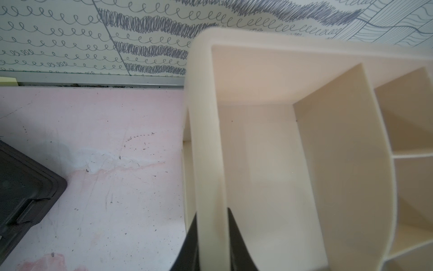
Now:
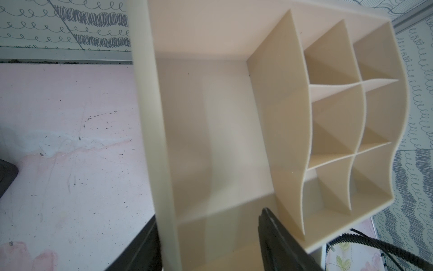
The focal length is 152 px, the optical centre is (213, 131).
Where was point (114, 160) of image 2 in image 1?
[147, 181]
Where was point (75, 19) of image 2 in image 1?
[128, 51]
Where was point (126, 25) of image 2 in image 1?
[170, 55]
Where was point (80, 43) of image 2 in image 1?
[129, 70]
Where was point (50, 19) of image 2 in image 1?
[109, 52]
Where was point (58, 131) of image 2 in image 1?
[103, 149]
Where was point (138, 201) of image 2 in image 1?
[166, 225]
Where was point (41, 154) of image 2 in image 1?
[87, 170]
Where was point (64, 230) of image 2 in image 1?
[97, 247]
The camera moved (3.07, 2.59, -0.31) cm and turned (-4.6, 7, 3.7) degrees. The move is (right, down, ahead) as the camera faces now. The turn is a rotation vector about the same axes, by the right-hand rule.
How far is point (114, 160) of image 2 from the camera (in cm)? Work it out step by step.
Same point in image 1: (147, 181)
Lens distortion: small
With the camera's turn undone = (147, 181) rotated by (4.6, -7, -3.7) degrees = (129, 175)
Parallax in x = 129 - 114 = 15 px
Pixels from centre = 129 - 213 = -84 px
Depth = (focal length · move right - pixels from centre · move ahead) / parallax = (152 · 3.07 - (-84) · (-0.31)) / 15 = (466.64 - 26.04) / 15 = 440.6 / 15 = 29.4 cm
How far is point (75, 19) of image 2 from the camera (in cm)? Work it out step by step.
Same point in image 1: (128, 51)
Lens distortion: small, but non-square pixels can throw off triangulation
Depth ≈ 25.7 cm
